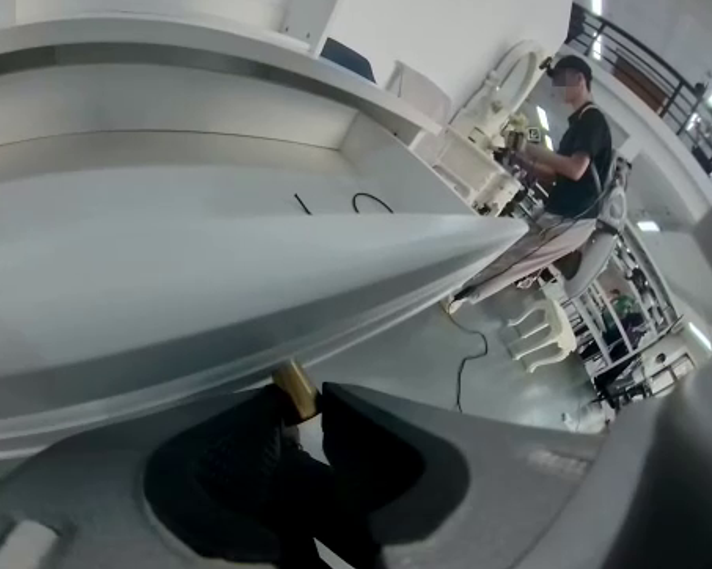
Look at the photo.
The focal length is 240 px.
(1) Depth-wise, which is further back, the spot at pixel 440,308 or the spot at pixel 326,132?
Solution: the spot at pixel 440,308
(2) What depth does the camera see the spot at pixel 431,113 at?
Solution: 1006 mm
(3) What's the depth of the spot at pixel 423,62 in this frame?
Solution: 794 mm
